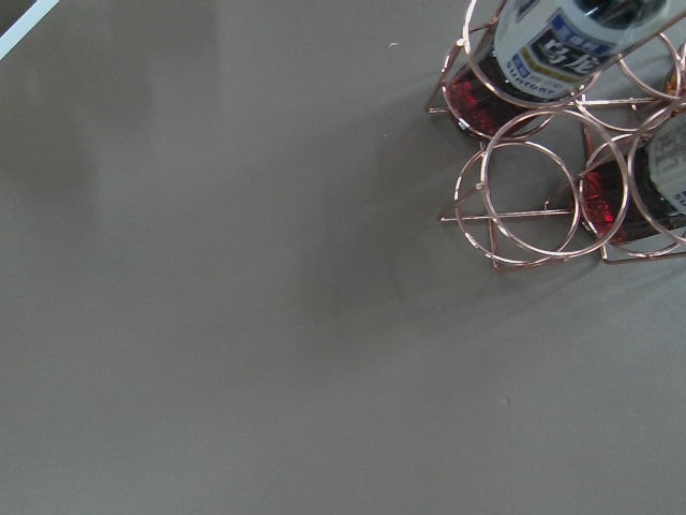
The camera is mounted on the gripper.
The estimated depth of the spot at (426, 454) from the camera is 38.1 centimeters.
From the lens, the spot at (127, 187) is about 38.7 centimeters away.
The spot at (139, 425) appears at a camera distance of 37.1 centimeters.
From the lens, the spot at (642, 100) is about 41.4 centimeters away.
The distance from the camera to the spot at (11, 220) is 38.0 centimeters.
